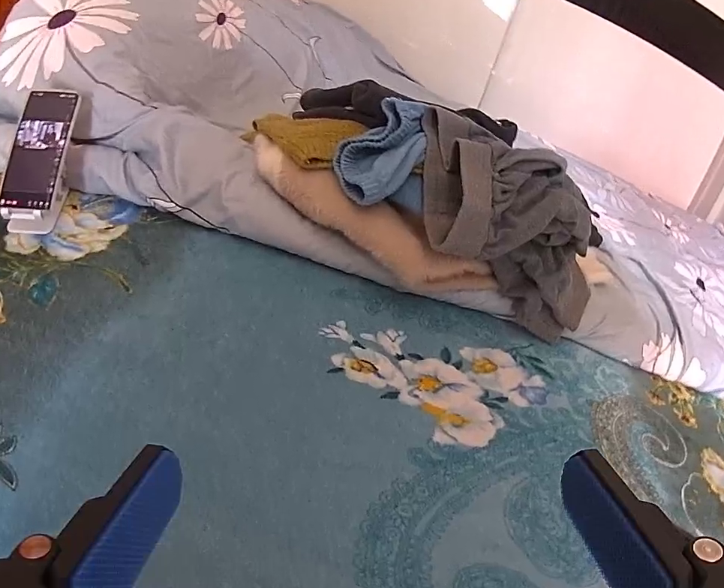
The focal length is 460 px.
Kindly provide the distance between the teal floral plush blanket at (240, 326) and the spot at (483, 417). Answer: About 24.5 centimeters
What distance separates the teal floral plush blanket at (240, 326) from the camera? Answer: About 42.7 centimeters
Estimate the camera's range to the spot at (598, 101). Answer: About 148.6 centimeters
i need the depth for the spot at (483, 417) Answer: About 41.5 centimeters
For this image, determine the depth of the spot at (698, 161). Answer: About 150.5 centimeters
